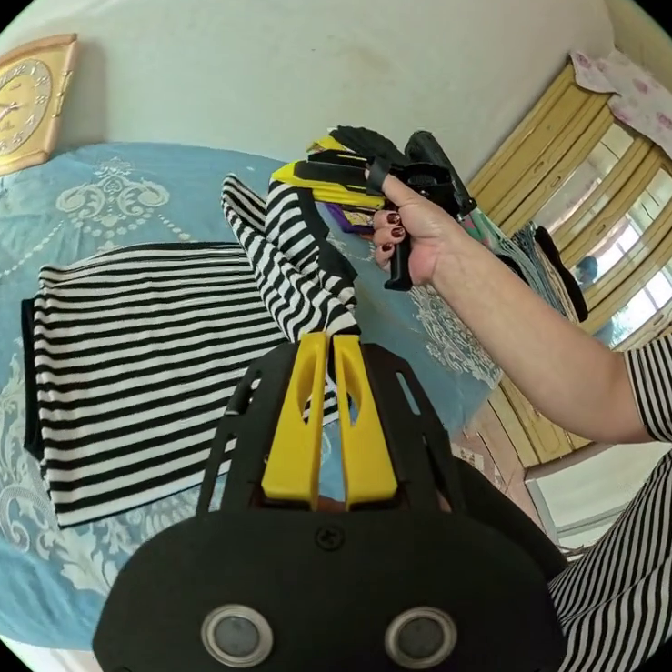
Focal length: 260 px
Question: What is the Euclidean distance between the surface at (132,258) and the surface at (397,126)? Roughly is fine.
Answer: 1.35 metres

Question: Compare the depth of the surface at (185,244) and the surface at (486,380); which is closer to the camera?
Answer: The surface at (185,244)

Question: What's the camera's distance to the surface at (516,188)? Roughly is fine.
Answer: 1.38 metres

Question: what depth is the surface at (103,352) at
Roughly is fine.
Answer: 0.25 metres

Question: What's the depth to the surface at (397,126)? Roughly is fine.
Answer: 1.04 metres

